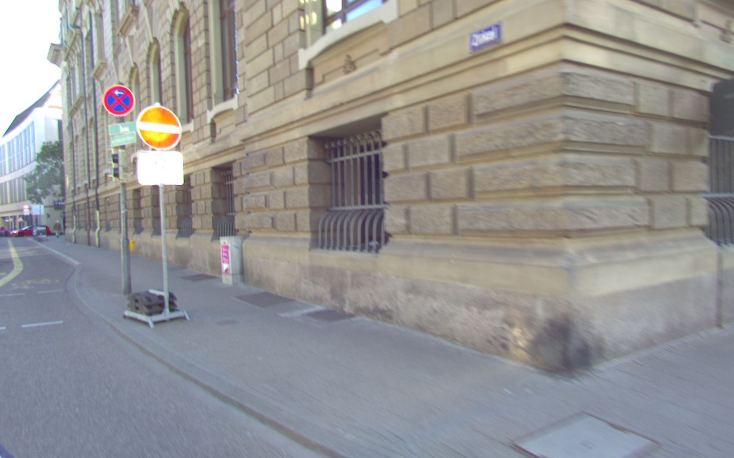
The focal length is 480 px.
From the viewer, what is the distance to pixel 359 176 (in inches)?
326

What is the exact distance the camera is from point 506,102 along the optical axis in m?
4.60

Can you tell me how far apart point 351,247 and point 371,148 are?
5.44 ft

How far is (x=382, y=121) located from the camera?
617cm

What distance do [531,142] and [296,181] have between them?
4665 millimetres

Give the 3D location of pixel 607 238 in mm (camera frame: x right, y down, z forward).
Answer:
(2301, 88, 4549)

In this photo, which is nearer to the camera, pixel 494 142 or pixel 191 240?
pixel 494 142

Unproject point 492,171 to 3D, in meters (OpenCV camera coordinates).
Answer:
(1.26, -0.57, 4.79)

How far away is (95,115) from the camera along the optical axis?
27.2 m

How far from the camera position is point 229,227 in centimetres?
1257

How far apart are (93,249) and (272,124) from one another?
24.9 meters

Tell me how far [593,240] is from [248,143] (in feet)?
23.4

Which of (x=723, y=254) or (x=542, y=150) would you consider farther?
(x=723, y=254)

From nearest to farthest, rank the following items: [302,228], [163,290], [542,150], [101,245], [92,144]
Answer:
[542,150] < [302,228] < [163,290] < [101,245] < [92,144]

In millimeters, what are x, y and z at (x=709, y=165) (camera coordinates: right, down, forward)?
(3909, -705, 5372)

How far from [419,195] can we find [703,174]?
322 cm

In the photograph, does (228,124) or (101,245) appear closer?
(228,124)

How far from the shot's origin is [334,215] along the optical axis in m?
7.74

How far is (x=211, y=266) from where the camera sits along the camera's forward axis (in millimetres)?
12146

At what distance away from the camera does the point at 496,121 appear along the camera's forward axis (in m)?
4.84

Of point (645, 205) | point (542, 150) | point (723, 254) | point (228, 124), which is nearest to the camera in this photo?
point (542, 150)

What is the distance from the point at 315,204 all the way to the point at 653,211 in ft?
16.1

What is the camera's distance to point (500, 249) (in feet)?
15.8
